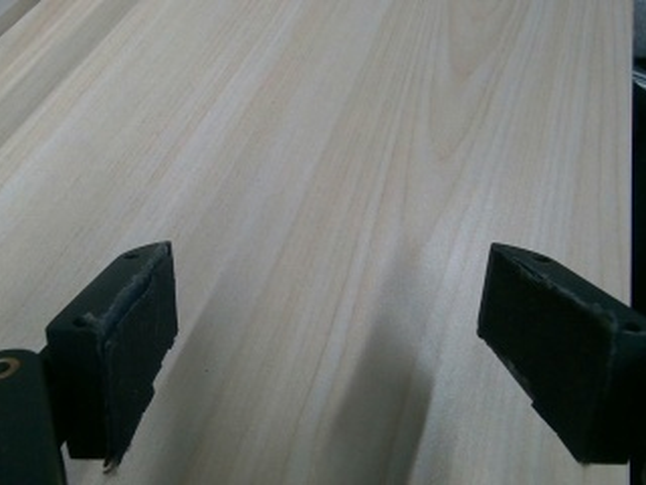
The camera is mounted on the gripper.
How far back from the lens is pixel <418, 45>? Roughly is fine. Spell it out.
one hundred seventy-nine millimetres
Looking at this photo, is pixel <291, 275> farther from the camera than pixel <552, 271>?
yes
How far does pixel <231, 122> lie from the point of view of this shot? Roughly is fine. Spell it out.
one hundred forty-six millimetres
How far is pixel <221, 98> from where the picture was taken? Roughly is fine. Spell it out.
one hundred fifty millimetres
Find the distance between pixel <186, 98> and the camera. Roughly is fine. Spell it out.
one hundred forty-seven millimetres
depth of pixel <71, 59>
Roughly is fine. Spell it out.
one hundred forty-six millimetres
